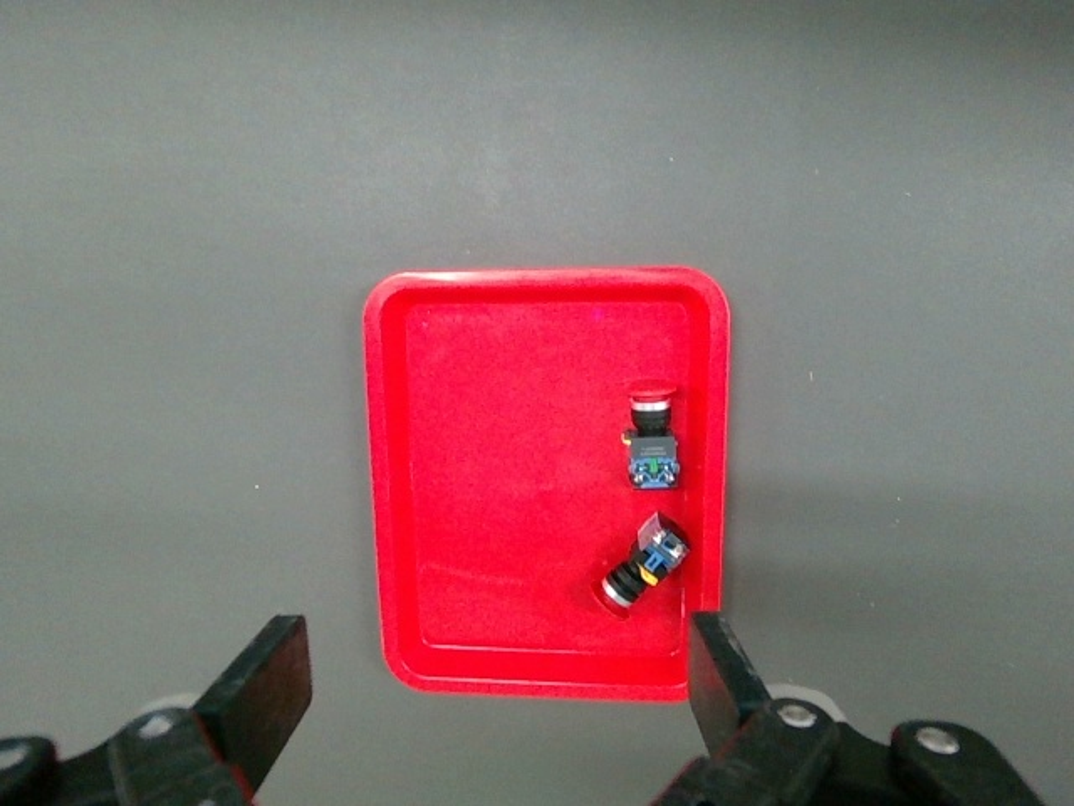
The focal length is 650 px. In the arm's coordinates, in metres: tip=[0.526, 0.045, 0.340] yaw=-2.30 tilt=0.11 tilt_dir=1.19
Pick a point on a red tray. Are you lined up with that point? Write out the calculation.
Red tray: pixel (502, 489)
Going straight down, the gripper lands at: (576, 433)
Error right in the picture ≈ -0.059 m
Error up in the picture ≈ -0.046 m
Picture right, in the arm's axes = (cos(yaw), sin(yaw)) = (cos(-2.30), sin(-2.30)) = (-0.666, -0.746)
Picture up, in the arm's axes = (-sin(yaw), cos(yaw)) = (0.746, -0.666)
Move = error right × picture right + error up × picture up = -0.059 × (-0.666, -0.746) + (-0.046) × (0.746, -0.666) = (0.005, 0.075) m
Target = tip + move = (0.526, 0.045) + (0.005, 0.075) = (0.531, 0.120) m
Length of the move = √(0.005² + 0.075²) = 0.075 m
Lined up (within 0.02 m)? 0.075 ≥ 0.02, so no
